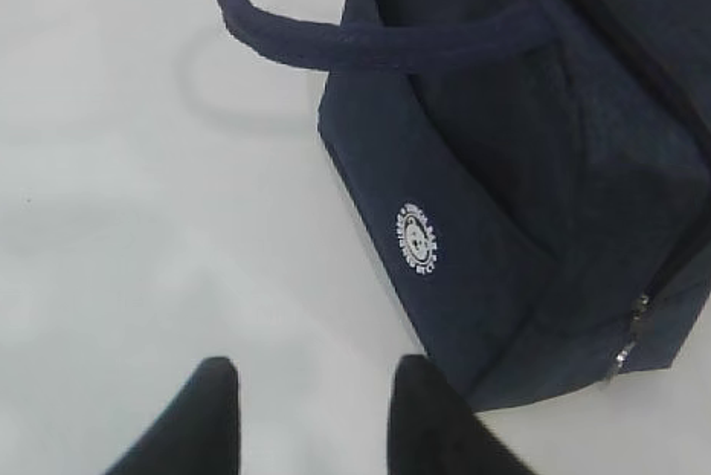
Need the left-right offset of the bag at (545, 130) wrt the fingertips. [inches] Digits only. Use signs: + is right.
+3.3
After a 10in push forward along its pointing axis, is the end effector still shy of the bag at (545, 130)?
No
